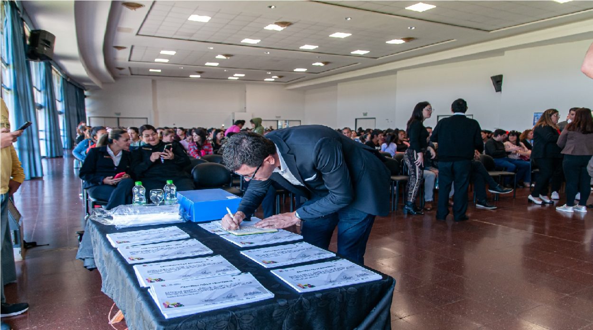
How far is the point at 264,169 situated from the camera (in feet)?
5.46

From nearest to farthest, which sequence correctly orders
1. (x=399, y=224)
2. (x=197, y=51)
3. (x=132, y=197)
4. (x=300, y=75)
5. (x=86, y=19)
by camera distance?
(x=132, y=197) → (x=399, y=224) → (x=86, y=19) → (x=197, y=51) → (x=300, y=75)

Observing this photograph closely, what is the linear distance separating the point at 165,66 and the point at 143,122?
5.08m

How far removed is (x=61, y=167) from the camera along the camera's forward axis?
10.9 meters

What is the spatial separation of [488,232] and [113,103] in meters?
19.4

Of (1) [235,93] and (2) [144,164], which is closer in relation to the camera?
(2) [144,164]

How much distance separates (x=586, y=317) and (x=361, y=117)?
16.1m

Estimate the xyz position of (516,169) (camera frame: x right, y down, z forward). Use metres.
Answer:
(4.22, 0.10, 7.54)

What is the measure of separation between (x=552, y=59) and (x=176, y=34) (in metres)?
9.67

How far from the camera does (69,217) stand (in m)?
5.03

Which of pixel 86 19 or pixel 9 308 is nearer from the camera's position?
pixel 9 308

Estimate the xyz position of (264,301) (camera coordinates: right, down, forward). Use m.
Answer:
(-0.09, 0.40, 1.15)

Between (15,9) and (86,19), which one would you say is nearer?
(15,9)

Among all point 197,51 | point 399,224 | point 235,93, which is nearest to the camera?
point 399,224

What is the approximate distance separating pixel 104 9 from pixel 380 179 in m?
8.00

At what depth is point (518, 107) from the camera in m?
10.6

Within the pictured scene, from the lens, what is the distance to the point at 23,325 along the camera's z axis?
230cm

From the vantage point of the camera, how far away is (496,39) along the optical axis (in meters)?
10.6

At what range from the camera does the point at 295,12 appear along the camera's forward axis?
8.48 metres

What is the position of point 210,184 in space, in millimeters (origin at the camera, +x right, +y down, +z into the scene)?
(-994, 223, 4559)

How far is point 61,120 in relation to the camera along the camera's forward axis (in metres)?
16.0

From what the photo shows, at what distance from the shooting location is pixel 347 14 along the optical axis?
8633mm

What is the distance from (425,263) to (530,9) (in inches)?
280
